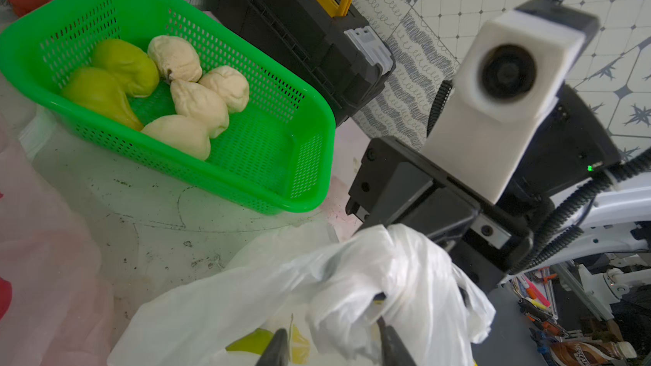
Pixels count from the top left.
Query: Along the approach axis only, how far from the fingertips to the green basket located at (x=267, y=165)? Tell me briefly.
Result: 38.7 centimeters or so.
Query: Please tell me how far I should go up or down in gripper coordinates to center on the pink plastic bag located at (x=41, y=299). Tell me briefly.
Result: Move the gripper 6.6 centimeters down.
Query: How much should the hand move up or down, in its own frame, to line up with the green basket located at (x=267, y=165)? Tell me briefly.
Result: Go 8.2 centimeters down.
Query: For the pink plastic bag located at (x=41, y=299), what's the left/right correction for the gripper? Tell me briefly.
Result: Probably 22.2 centimeters left.
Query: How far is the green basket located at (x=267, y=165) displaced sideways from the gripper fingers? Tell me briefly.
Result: Estimate: 12.4 centimeters left.
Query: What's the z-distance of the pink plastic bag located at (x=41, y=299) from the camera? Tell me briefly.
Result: The depth is 19.6 centimeters.
